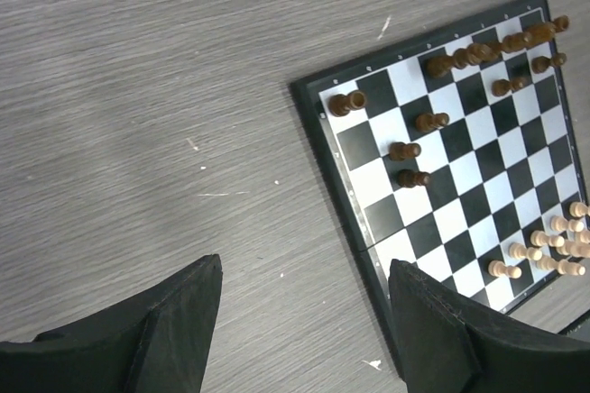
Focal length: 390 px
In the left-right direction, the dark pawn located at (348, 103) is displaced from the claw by 3.0 centimetres right.
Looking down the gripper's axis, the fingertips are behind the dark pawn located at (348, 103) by 15.3 centimetres.
